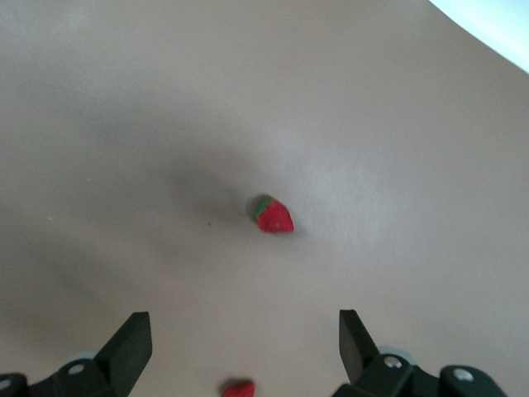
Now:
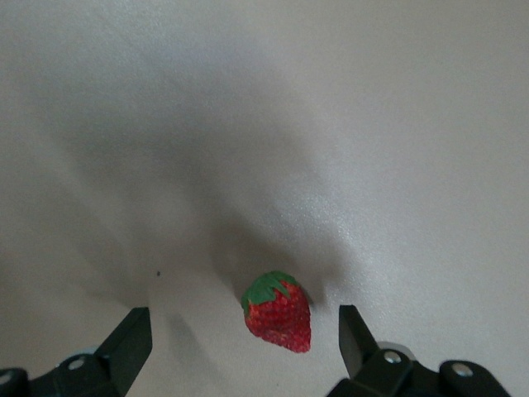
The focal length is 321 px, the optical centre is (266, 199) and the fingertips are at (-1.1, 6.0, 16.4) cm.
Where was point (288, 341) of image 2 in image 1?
[279, 227]
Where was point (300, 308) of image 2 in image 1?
[282, 210]
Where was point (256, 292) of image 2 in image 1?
[258, 209]
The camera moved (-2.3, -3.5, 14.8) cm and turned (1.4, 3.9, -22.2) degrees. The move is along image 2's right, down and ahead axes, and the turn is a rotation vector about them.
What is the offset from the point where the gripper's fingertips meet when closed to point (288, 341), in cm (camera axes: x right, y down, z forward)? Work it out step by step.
Match in image 1: (279, 227)
Lens distortion: small
Without the rotation = (279, 227) rotated by (-1.4, -3.9, 22.2) degrees = (245, 233)
Parallax in y = 233 − 341 = -108 px
Pixels from centre = 233 − 199 = 34 px
Depth = (focal length × move down − pixels from centre × move ahead) / parallax = (321 × (-3.5) − 34 × 14.8) / (-108) = (-1123.5 − 503.2) / (-108) = -1626.7 / (-108) = 15.1 cm
Right of the camera = (x − centre x) × depth / focal length = (288 − 266) × 15.1 / 321 = 1.0 cm
Down from the camera = (y − centre y) × depth / focal length = (341 − 199) × 15.1 / 321 = 6.7 cm
Offset = (right, down, depth) − fingertips = (1.0, 6.7, 15.1) − (-1.1, 6.0, 16.4) = (2.1, 0.7, -1.3) cm
Would closing now pinch that exact spot? maybe
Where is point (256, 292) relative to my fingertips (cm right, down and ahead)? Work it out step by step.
Match in image 1: (258, 209)
Lens distortion: small
Without the rotation = (258, 209) rotated by (-1.4, -3.9, 22.2) degrees = (232, 209)
Parallax in y = 209 − 292 = -83 px
Pixels from centre = 209 − 199 = 10 px
Depth = (focal length × move down − pixels from centre × move ahead) / parallax = (321 × (-3.5) − 10 × 14.8) / (-83) = (-1123.5 − 148) / (-83) = -1271.5 / (-83) = 15.3 cm
Right of the camera = (x − centre x) × depth / focal length = (256 − 266) × 15.3 / 321 = -0.5 cm
Down from the camera = (y − centre y) × depth / focal length = (292 − 199) × 15.3 / 321 = 4.4 cm
Offset = (right, down, depth) − fingertips = (-0.5, 4.4, 15.3) − (-1.1, 6.0, 16.4) = (0.6, -1.6, -1.1) cm
Would closing now pinch that exact spot? maybe
